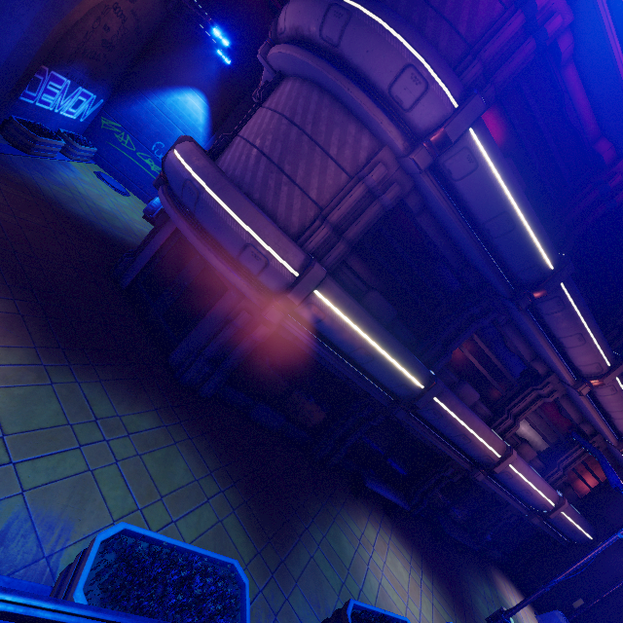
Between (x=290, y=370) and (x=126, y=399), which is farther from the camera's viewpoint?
(x=290, y=370)

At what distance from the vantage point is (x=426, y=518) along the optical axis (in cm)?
1333

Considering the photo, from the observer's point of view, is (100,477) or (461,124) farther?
(461,124)

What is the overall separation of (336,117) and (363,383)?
22.4ft

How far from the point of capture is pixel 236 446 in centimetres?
788

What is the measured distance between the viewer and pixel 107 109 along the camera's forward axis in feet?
53.5

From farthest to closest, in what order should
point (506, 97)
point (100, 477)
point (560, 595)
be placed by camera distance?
point (560, 595)
point (506, 97)
point (100, 477)

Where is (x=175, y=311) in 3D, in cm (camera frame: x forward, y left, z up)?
(879, 383, 1)

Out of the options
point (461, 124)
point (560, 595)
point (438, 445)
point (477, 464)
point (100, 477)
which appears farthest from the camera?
point (560, 595)

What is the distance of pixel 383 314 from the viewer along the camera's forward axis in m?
8.84

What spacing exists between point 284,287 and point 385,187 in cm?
339

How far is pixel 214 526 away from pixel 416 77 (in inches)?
368

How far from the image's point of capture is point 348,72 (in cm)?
661

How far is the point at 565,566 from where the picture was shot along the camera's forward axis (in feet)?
50.1

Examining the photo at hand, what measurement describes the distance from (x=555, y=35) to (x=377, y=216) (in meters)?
5.34

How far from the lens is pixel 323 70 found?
6.65m

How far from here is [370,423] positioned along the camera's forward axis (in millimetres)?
10258

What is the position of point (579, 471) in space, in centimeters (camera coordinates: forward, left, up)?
(1488, -1281, -765)

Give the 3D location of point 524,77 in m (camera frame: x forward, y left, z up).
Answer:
(7.54, -5.15, 5.67)

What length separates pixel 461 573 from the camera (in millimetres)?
11891

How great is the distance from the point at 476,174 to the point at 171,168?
709 centimetres

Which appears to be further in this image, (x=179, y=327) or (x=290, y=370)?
(x=290, y=370)

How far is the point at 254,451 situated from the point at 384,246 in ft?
21.3
